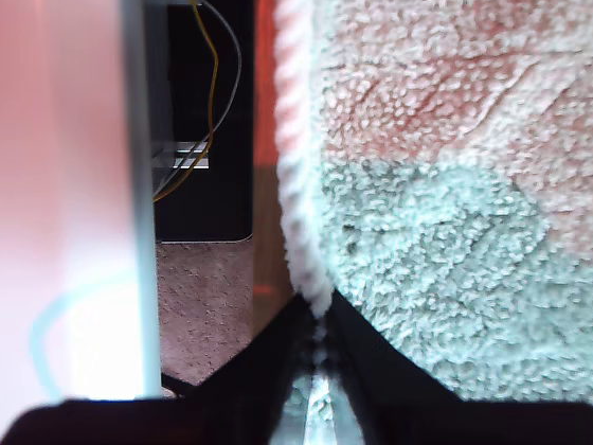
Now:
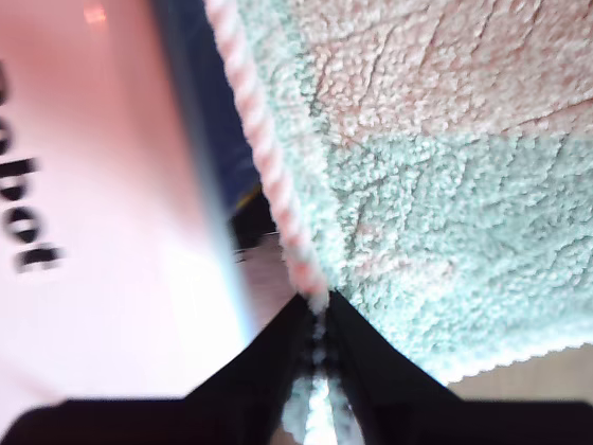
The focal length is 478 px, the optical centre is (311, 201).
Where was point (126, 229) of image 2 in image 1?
[22, 282]
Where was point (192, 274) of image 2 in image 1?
[105, 353]
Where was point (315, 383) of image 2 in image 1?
moved
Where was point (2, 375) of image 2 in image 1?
out of view
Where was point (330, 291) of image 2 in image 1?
on the gripper
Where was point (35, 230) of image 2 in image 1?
out of view
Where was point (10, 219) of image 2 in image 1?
out of view
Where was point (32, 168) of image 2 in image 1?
out of view
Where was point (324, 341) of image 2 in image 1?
on the gripper
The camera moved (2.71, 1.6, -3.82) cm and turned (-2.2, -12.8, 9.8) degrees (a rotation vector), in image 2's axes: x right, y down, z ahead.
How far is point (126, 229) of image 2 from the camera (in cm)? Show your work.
In image 1: (22, 282)
Lens distortion: small
Corrected for the turn = (22, 282) rotated by (2.2, 12.8, -9.8) degrees = (167, 291)
Disparity in y = 291 - 229 = 62 px
Pixels from centre = 291 - 201 = 90 px
Depth = (focal length * move down - pixels from centre * move ahead) / disparity = (478 * 1.6 - 90 * (-3.82)) / 62 = (764.8 - (-343.8)) / 62 = 1108.6 / 62 = 17.9 cm
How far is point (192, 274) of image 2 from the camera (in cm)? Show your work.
In image 1: (105, 353)
Lens distortion: small
Corrected for the turn = (105, 353) rotated by (2.2, 12.8, -9.8) degrees = (248, 346)
Disparity in y = 346 - 274 = 72 px
Pixels from centre = 346 - 201 = 145 px
Depth = (focal length * move down - pixels from centre * move ahead) / disparity = (478 * 1.6 - 145 * (-3.82)) / 72 = (764.8 - (-553.9)) / 72 = 1318.7 / 72 = 18.3 cm
